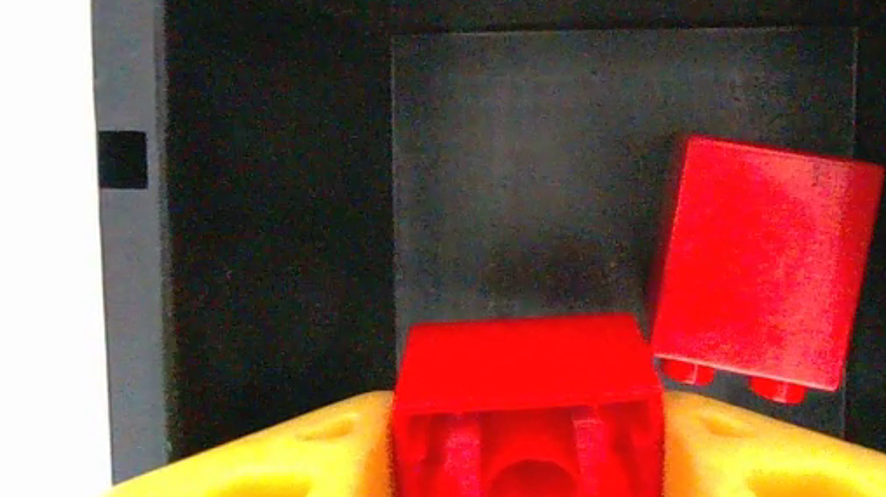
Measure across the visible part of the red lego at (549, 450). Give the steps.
Actual size ≈ 3.1 cm
Edges: (395, 450), (661, 450)
Size in pixels = 661 - 395 = 266 px
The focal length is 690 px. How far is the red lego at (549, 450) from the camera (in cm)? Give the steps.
Depth = focal length · actual size / size in pixels = 690 · 3.1 / 266 = 8.0 cm
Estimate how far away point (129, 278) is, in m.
0.08
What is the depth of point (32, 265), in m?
0.17
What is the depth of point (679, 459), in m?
0.08
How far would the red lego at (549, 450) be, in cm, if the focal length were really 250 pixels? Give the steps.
Depth = focal length · actual size / size in pixels = 250 · 3.1 / 266 = 2.9 cm
